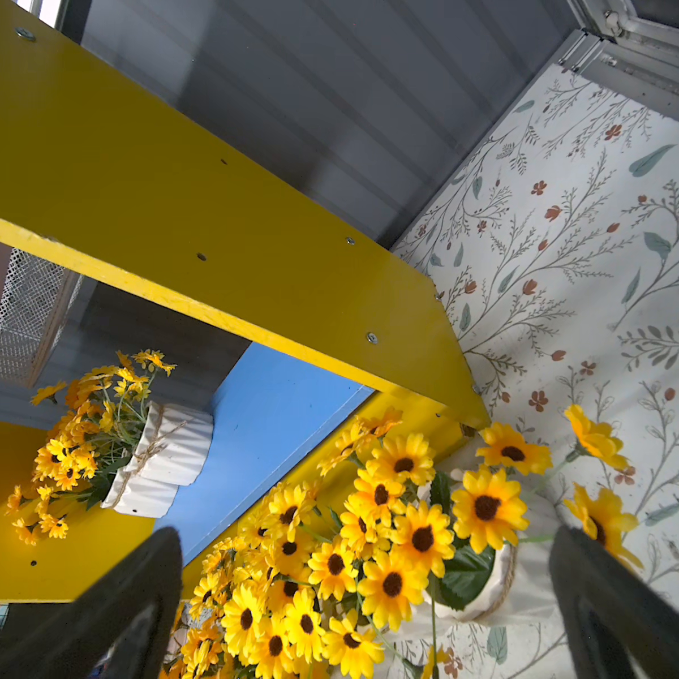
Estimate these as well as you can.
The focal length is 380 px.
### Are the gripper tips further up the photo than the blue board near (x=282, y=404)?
no

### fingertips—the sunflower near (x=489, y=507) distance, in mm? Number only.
110

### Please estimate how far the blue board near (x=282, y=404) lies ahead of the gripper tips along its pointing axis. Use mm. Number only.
245

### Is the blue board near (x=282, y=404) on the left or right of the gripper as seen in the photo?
left

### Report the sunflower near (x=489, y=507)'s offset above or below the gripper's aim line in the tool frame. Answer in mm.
down 66

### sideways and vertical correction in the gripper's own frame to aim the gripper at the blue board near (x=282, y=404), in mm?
left 93 and down 139

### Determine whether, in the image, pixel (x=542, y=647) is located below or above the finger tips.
below

